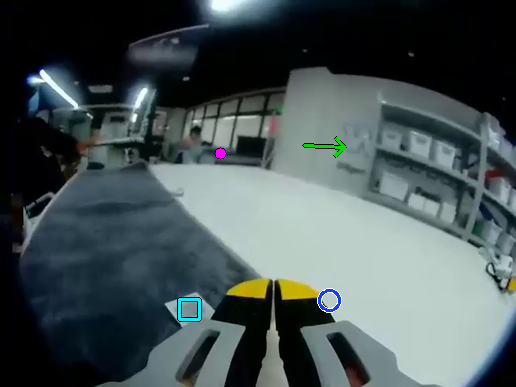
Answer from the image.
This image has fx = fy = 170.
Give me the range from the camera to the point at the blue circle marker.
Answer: 0.15m.
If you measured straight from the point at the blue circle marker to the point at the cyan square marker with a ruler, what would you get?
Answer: 0.14m.
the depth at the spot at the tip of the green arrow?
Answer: 2.42m.
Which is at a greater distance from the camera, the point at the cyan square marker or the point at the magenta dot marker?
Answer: The point at the magenta dot marker.
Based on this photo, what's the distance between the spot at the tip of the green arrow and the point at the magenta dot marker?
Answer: 1.97m.
